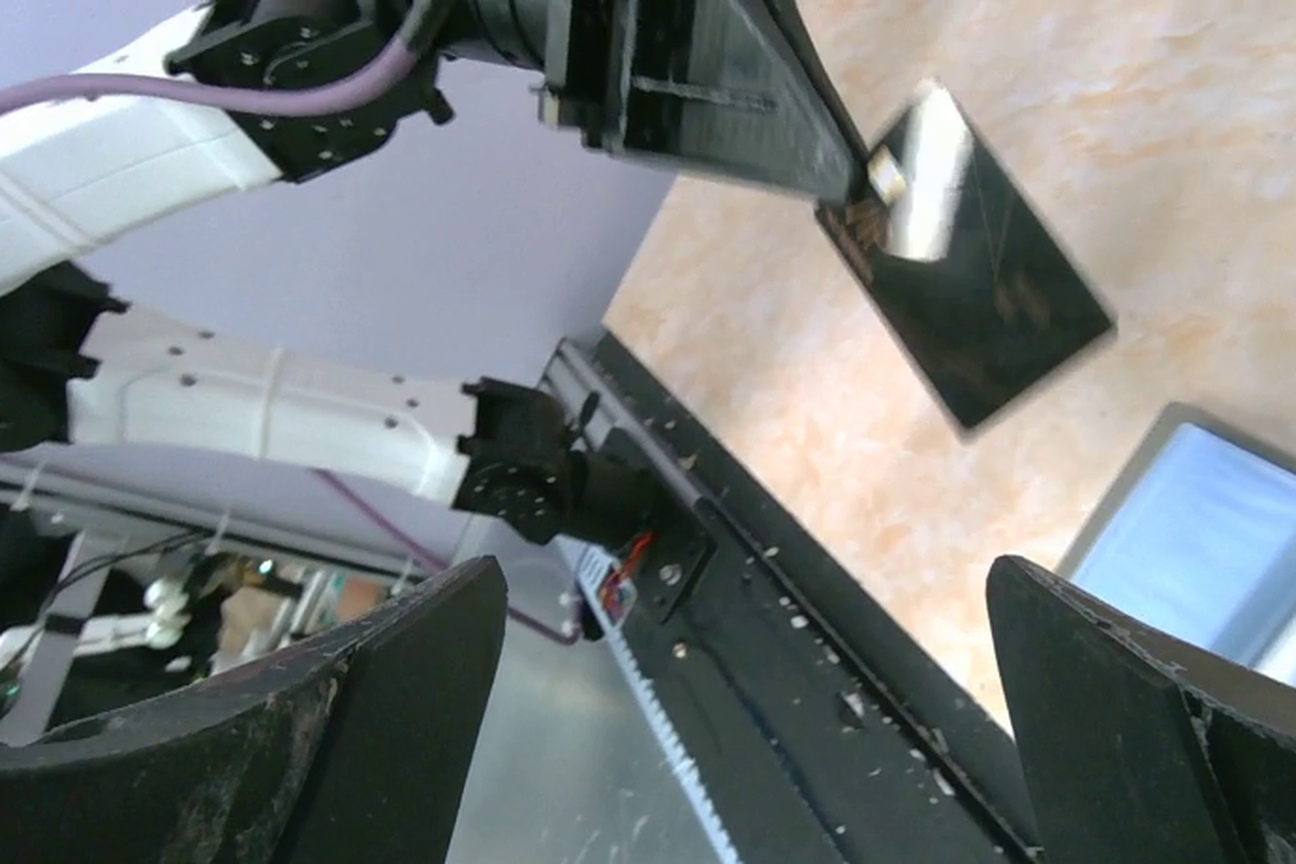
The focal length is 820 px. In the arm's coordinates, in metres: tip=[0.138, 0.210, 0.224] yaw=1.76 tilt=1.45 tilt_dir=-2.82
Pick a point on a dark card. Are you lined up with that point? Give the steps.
Dark card: pixel (979, 292)
Going straight down, the gripper lands at: (1217, 730)
Error right in the image ~ 0.022 m, after correcting for the viewing angle (in raw pixels, the point is left of the landing spot)
Error up in the image ~ 0.089 m
Image right, in the arm's axes = (cos(yaw), sin(yaw)) = (cos(1.76), sin(1.76)) = (-0.188, 0.982)
Image up, in the arm's axes = (-sin(yaw), cos(yaw)) = (-0.982, -0.188)
Move = error right * image right + error up * image up = 0.022 * (-0.188, 0.982) + 0.089 * (-0.982, -0.188) = (-0.092, 0.005) m
Target = tip + move = (0.138, 0.210) + (-0.092, 0.005) = (0.046, 0.215) m
Distance to move = sqrt((-0.092)**2 + 0.005**2) = 0.092 m
Lined up (within 0.02 m)? 0.092 >= 0.02, so no
